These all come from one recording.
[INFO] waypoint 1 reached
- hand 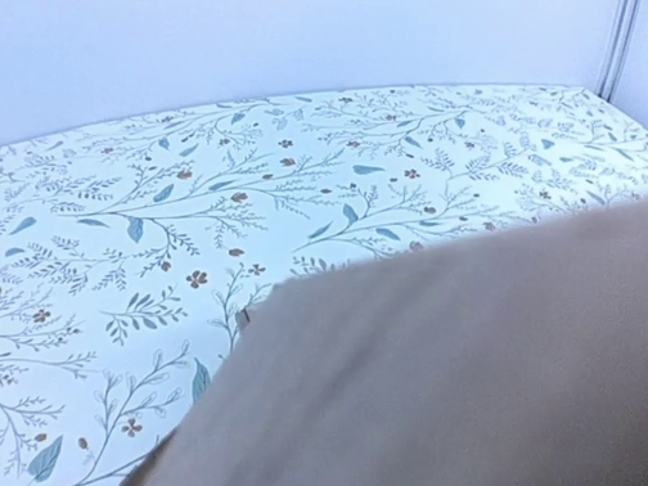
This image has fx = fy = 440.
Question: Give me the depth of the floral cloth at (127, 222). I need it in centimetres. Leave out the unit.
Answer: 36.9

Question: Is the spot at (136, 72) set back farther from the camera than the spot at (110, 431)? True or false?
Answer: true

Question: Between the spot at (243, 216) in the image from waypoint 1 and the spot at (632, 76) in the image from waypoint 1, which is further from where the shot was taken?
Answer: spot at (632, 76) in the image from waypoint 1

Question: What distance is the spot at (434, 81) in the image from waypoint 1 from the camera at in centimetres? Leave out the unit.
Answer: 63.2

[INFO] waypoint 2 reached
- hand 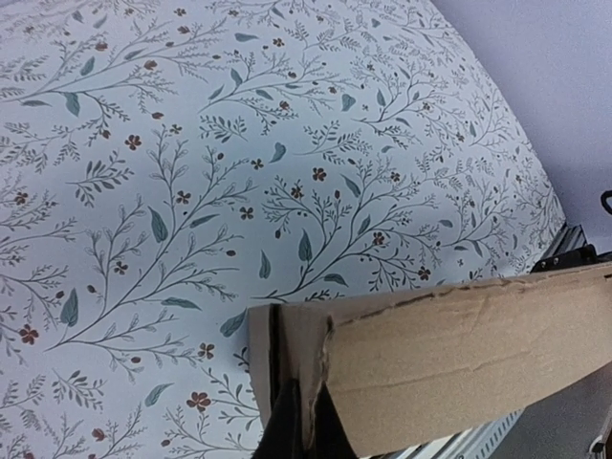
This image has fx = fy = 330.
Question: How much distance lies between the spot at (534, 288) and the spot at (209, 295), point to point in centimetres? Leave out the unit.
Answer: 24.5

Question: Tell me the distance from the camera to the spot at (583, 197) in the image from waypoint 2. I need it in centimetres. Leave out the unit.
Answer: 54.4

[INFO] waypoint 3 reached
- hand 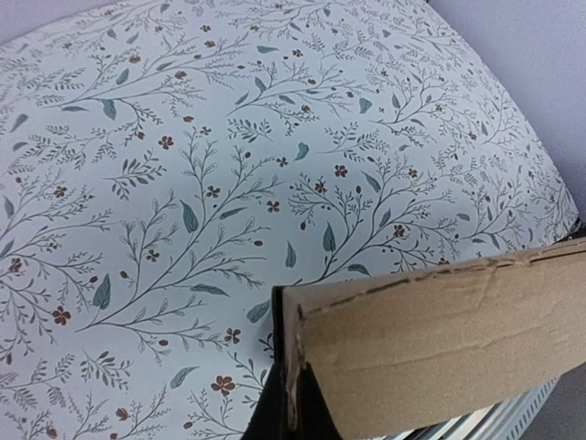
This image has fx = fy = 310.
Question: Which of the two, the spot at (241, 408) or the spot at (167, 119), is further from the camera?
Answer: spot at (167, 119)

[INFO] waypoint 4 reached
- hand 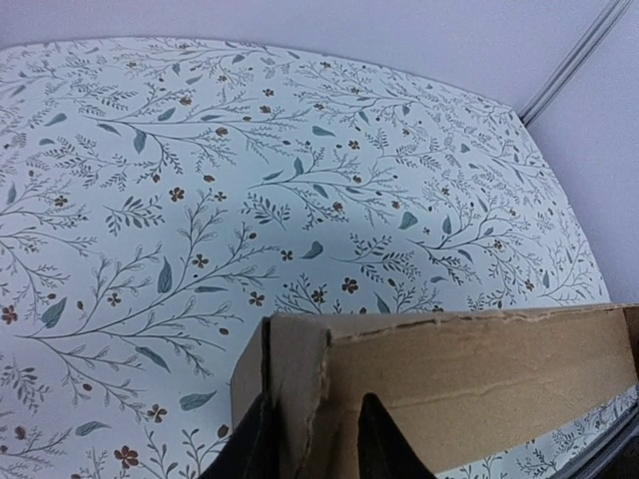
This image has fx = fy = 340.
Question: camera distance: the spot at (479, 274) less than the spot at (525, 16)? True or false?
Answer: true

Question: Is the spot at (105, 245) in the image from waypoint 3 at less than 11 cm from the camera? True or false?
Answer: false

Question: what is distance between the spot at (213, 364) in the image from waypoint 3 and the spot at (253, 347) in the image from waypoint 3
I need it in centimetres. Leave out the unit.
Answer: 3.9

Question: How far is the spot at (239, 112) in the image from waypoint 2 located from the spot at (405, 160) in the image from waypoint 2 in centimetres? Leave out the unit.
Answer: 21.8

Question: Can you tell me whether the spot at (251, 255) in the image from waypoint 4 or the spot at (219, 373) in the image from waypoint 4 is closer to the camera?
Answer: spot at (219, 373) in the image from waypoint 4

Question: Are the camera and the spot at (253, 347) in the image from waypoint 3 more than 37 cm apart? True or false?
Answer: false

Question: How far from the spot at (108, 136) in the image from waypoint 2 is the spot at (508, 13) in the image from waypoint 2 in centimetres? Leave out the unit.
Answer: 81.0

